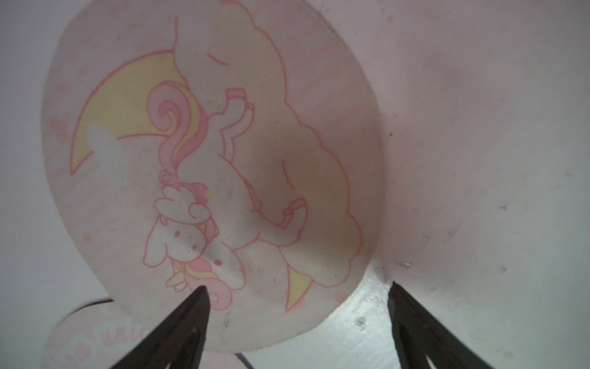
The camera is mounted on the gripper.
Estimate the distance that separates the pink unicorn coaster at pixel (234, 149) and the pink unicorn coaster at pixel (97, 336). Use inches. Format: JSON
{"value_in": 6.1}
